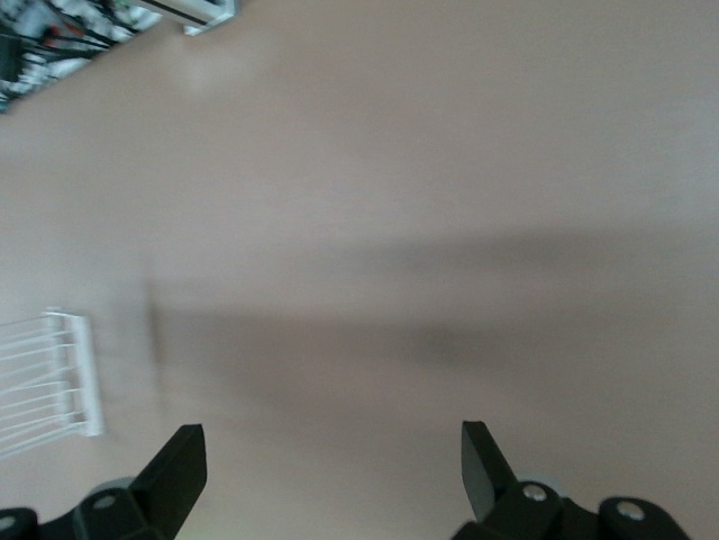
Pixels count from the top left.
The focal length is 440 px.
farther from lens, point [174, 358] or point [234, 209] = Point [174, 358].
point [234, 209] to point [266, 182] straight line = 6.4 cm.
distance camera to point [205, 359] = 59.2 cm.
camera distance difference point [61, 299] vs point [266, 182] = 34.0 cm.
